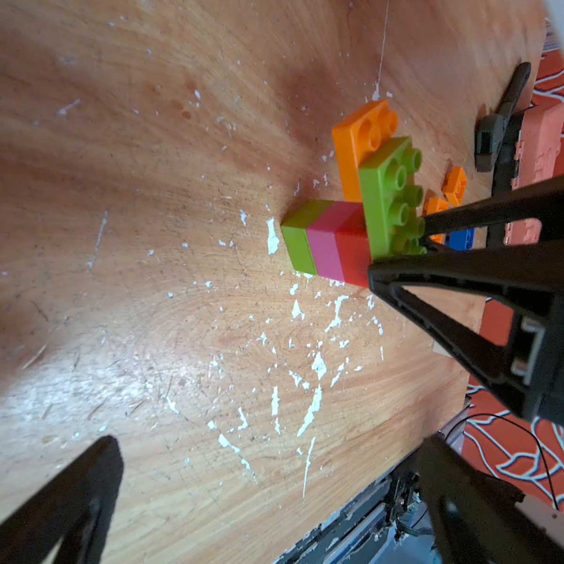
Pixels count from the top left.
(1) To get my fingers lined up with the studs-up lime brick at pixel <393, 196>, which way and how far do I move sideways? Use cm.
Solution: Roughly 5.7 cm to the right.
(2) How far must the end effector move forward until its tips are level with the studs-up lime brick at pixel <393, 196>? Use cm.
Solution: That'd be 8.1 cm.
